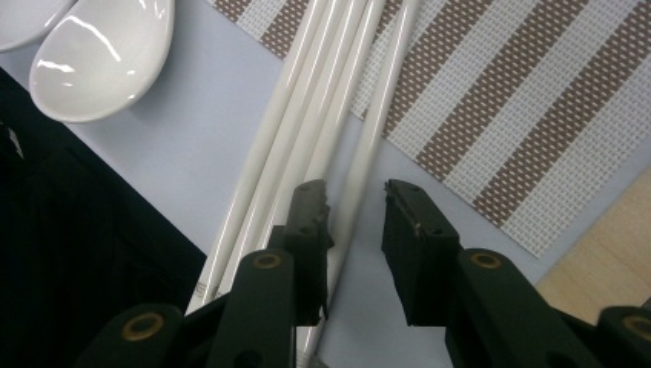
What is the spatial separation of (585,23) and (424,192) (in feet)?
0.243

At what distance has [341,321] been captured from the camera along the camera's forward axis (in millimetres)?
116

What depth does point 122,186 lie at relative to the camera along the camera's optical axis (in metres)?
0.240

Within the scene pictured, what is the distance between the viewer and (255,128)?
4.69 inches

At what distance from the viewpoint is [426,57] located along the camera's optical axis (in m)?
0.109

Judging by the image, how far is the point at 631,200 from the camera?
0.116 meters

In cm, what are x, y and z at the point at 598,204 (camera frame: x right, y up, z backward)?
(8.4, -0.6, -10.2)

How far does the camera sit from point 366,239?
114 mm

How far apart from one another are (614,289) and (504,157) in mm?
66

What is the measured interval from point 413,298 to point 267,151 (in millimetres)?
69

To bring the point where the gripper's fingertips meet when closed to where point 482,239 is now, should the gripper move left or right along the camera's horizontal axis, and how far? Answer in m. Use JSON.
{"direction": "right", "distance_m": 0.042}

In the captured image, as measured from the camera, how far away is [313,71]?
0.113 m

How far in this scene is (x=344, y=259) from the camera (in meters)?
0.115

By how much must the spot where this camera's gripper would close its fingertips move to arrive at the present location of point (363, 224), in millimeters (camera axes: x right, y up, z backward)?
(4, -7, -2)

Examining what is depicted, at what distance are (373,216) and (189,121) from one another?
0.076 metres

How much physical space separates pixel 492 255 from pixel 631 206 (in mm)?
86

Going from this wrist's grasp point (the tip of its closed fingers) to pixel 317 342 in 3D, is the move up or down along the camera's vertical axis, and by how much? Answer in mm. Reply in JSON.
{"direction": "down", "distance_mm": 49}

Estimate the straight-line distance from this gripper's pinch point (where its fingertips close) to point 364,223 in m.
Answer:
0.008

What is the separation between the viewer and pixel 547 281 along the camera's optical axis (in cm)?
12.1

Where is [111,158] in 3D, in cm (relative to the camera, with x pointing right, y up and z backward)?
(-8.3, 1.0, -12.9)

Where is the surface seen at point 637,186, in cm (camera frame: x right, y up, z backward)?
(10.9, -0.1, -11.6)
